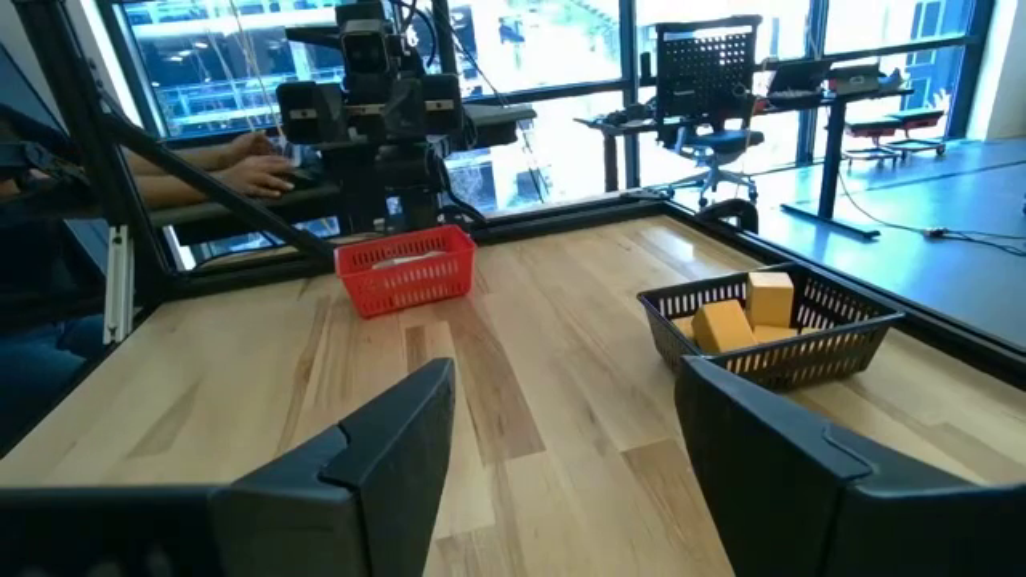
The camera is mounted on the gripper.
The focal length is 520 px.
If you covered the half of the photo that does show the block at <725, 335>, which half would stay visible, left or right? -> Left.
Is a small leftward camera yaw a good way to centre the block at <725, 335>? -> No.
